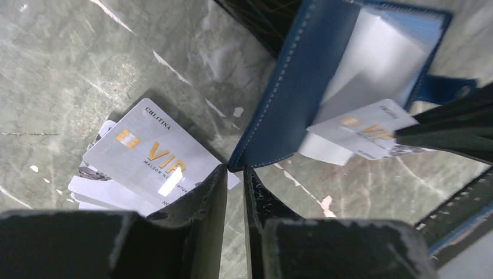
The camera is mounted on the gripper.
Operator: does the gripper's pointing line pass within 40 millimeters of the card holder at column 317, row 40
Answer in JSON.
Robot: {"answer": false}
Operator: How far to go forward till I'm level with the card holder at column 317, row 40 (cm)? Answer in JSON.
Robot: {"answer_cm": 3.8}
